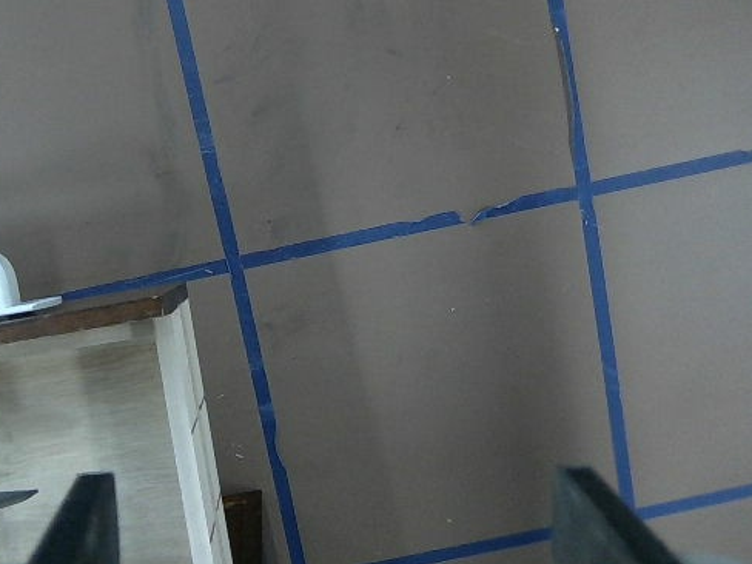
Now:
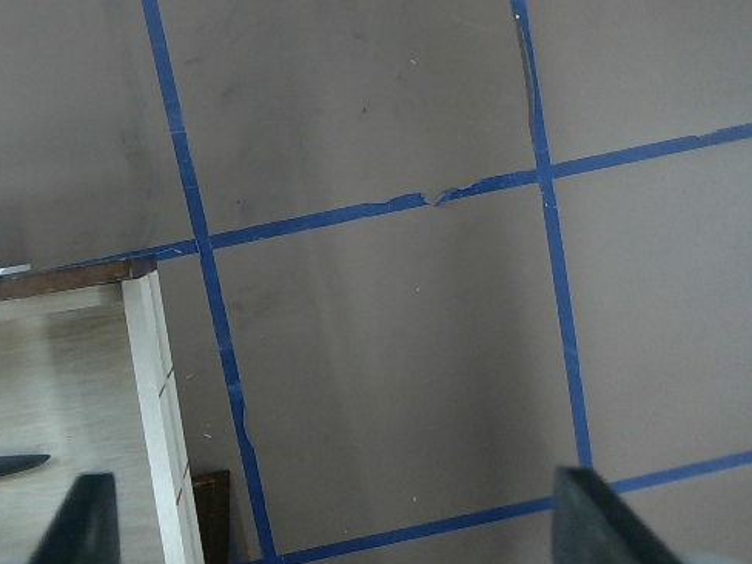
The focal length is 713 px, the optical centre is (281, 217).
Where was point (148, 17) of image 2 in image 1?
[177, 36]
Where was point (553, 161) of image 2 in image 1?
[594, 177]
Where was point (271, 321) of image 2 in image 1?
[303, 341]
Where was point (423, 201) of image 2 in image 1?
[458, 219]
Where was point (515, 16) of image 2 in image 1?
[554, 29]
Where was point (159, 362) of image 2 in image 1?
[191, 396]
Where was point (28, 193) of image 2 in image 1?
[58, 214]
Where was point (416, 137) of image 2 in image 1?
[451, 155]
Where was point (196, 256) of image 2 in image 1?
[227, 276]
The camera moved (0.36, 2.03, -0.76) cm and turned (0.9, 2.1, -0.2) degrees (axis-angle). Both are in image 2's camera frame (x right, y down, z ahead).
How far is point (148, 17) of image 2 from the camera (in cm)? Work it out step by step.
In image 1: (177, 36)
Lens distortion: small
With the camera's turn undone = (177, 36) rotated by (-0.9, -2.1, 0.2) degrees = (151, 46)
Disparity in y = 46 - 17 = 29 px
Pixels from centre = 46 - 217 = -171 px
Depth = (focal length × move down - pixels from centre × move ahead) / disparity = (713 × 2.03 - (-171) × (-0.76)) / 29 = (1447.39 - 129.96) / 29 = 1317.43 / 29 = 45.4 cm
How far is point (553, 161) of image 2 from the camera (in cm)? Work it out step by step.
In image 1: (594, 177)
Lens distortion: small
With the camera's turn undone = (594, 177) rotated by (-0.9, -2.1, 0.2) degrees = (563, 190)
Disparity in y = 190 - 161 = 29 px
Pixels from centre = 190 - 217 = -27 px
Depth = (focal length × move down - pixels from centre × move ahead) / disparity = (713 × 2.03 - (-27) × (-0.76)) / 29 = (1447.39 - 20.52) / 29 = 1426.87 / 29 = 49.2 cm
